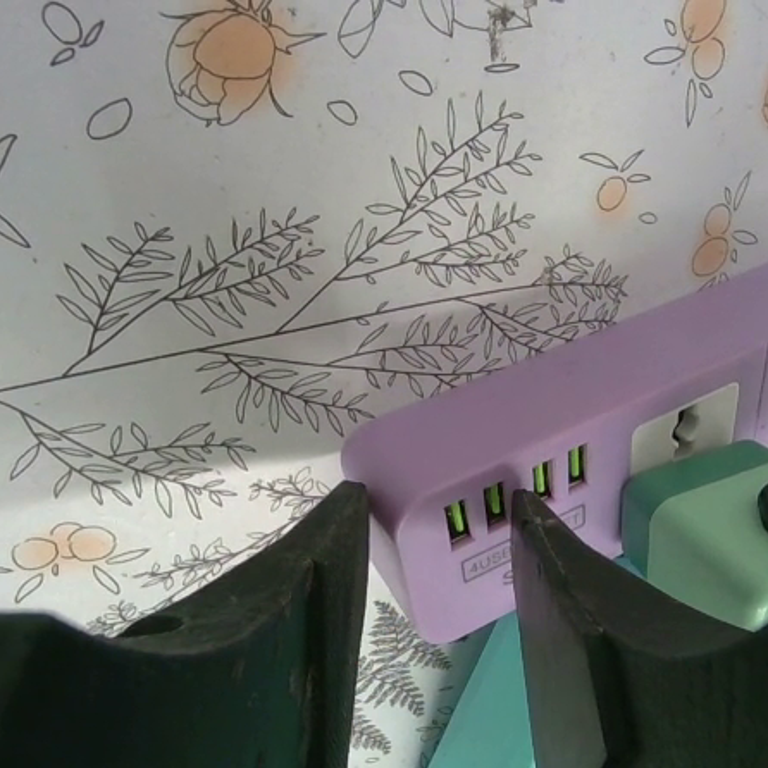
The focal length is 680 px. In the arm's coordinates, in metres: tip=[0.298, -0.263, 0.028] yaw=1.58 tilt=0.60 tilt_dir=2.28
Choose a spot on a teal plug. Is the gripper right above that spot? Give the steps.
Teal plug: pixel (696, 538)
Spot straight below the gripper: (436, 499)
Gap right in the picture ≈ 0.044 m
Gap up in the picture ≈ -0.002 m
Picture right, in the arm's axes = (cos(yaw), sin(yaw)) = (cos(1.58), sin(1.58)) = (-0.009, 1.000)
Picture up, in the arm's axes = (-sin(yaw), cos(yaw)) = (-1.000, -0.009)
Move = gap right × picture right + gap up × picture up = 0.044 × (-0.009, 1.000) + (-0.002) × (-1.000, -0.009) = (0.002, 0.044) m
Target = tip + move = (0.298, -0.263) + (0.002, 0.044) = (0.300, -0.219) m
Length of the move = √(0.002² + 0.044²) = 0.044 m
Lined up (within 0.02 m)? 0.044 ≥ 0.02, so no
